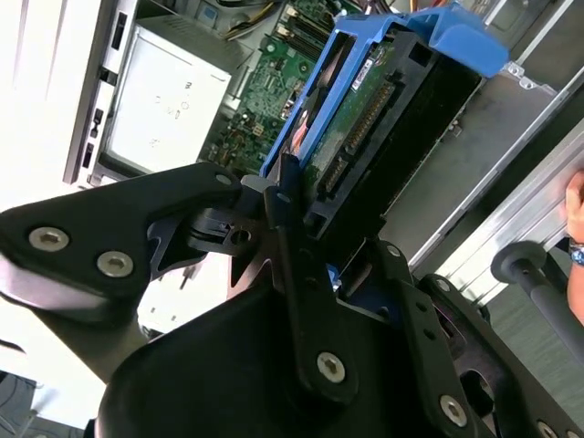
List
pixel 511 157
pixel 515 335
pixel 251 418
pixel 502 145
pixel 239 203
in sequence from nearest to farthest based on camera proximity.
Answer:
pixel 251 418
pixel 239 203
pixel 511 157
pixel 502 145
pixel 515 335

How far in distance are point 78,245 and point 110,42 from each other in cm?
25.9

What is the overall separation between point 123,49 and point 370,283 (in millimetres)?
262

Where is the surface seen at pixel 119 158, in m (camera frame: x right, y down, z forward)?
(-0.157, -0.054, 0.328)

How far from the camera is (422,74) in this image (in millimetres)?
99

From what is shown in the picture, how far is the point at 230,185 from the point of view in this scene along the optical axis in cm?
10.9

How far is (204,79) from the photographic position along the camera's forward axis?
28.9 cm

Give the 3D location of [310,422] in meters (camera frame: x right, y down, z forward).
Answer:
(0.003, 0.036, 0.062)

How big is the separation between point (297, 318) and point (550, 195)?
0.568 metres

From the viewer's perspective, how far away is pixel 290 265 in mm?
86

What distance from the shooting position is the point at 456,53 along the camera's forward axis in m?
0.092

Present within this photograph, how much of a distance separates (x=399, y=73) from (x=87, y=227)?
87 millimetres

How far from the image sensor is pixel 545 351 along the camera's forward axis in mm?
1924

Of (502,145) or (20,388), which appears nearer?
(502,145)

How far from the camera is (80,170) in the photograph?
325mm

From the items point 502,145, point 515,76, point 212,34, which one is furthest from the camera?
point 212,34

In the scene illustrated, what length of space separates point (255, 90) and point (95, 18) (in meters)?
0.198

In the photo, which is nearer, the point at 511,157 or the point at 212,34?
the point at 511,157

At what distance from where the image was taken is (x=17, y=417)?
2085mm

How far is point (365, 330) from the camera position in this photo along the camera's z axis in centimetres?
8.8

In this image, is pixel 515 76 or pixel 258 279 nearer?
pixel 258 279

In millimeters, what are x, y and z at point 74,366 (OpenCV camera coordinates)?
(-39, 27, 64)

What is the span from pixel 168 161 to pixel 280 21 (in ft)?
0.649
